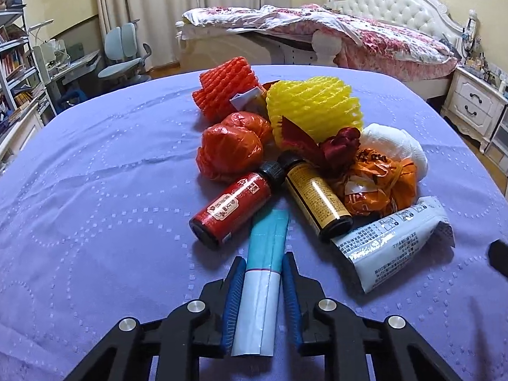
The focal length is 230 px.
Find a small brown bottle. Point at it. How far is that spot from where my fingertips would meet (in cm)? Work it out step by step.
Where the fingertips would meet: pixel (261, 266), depth ≈ 13.1 cm
Small brown bottle: pixel (325, 212), depth ≈ 12.5 cm
Forward = object depth - fingertip depth = 12.5 - 13.1 = -0.6 cm
Right of the fingertips ≈ 3.6 cm
Down from the fingertips ≈ -3.1 cm
Straight-line distance = √(forward² + right² + down²) = √((-0.6)² + 3.6² + (-3.1)²) = 4.8 cm
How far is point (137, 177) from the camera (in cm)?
17.9
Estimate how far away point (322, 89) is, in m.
0.144
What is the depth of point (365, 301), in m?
0.110
